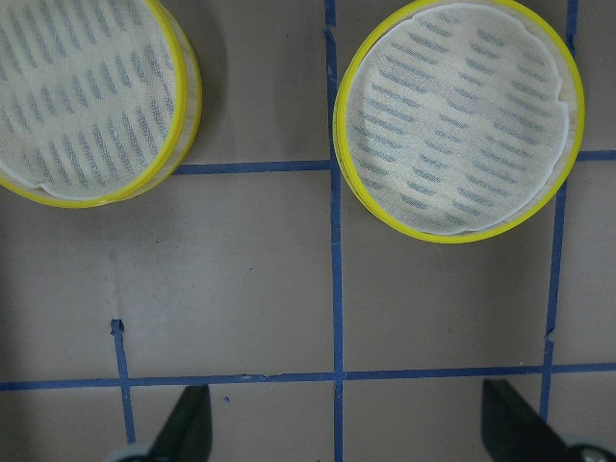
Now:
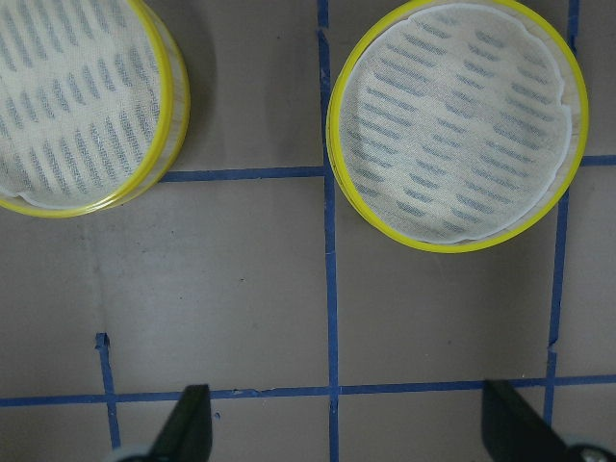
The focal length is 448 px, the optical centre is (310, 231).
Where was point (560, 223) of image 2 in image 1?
[558, 216]
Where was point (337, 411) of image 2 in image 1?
[341, 396]
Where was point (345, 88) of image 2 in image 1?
[351, 84]
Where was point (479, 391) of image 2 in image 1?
[479, 378]
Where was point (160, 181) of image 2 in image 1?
[173, 174]
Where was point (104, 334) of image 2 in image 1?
[119, 320]
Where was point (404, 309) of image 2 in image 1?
[407, 298]
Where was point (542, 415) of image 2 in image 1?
[539, 406]
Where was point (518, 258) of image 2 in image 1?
[517, 249]
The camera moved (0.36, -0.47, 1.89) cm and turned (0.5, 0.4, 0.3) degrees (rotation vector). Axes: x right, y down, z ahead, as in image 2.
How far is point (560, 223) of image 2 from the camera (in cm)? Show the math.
Match in image 1: (558, 216)
Lens distortion: small
Corrected for the turn = (558, 216) rotated by (-0.5, -0.4, -0.3) degrees = (554, 219)
Parallax in x = 554 - 560 = -6 px, too small to triangulate
Depth: about 45.9 cm
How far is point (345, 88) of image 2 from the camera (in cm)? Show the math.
Match in image 1: (351, 84)
Lens distortion: small
Corrected for the turn = (351, 84) rotated by (-0.5, -0.4, -0.3) degrees = (347, 88)
Parallax in x = 347 - 345 = 2 px, too small to triangulate
Depth: about 38.5 cm
